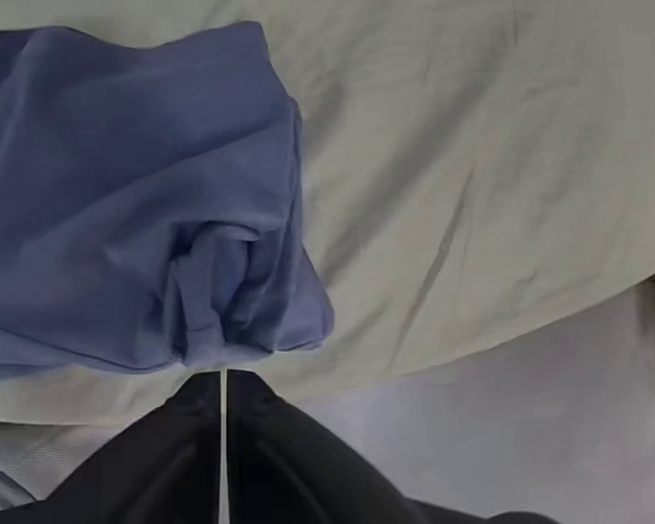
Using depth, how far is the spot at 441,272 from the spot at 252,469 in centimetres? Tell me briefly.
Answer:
roughly 16.4 cm
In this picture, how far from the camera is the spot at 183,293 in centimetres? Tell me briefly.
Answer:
14.3 cm.
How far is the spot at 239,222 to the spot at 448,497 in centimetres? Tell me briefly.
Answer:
81.4 cm
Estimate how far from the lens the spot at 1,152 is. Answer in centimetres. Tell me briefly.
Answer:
14.2 cm.
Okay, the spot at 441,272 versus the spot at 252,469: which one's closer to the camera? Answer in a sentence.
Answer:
The spot at 252,469 is closer to the camera.
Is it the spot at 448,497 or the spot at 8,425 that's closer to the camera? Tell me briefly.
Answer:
Should be the spot at 8,425.
